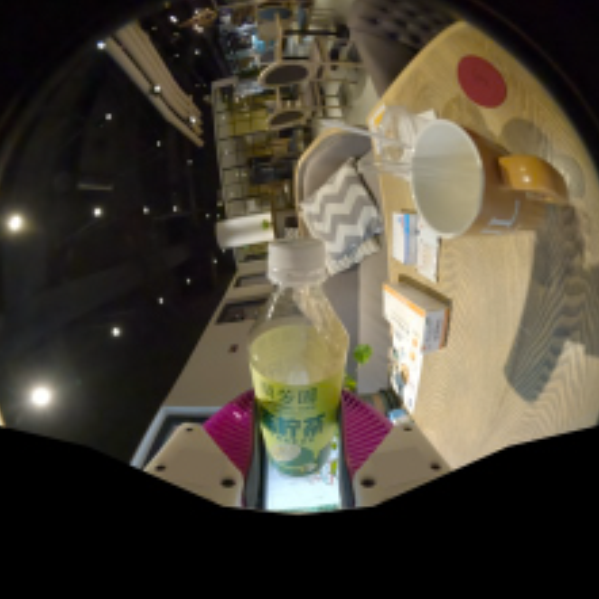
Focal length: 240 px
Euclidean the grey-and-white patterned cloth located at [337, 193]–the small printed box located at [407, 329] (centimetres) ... 92.3
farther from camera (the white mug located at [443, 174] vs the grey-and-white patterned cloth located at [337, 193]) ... grey-and-white patterned cloth
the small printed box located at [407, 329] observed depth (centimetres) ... 37.1
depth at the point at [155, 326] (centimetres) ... 305.9
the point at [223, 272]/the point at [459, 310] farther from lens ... point at [223, 272]
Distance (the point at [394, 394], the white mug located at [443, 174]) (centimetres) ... 56.3
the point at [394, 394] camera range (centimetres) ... 56.5
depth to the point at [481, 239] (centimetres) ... 22.1
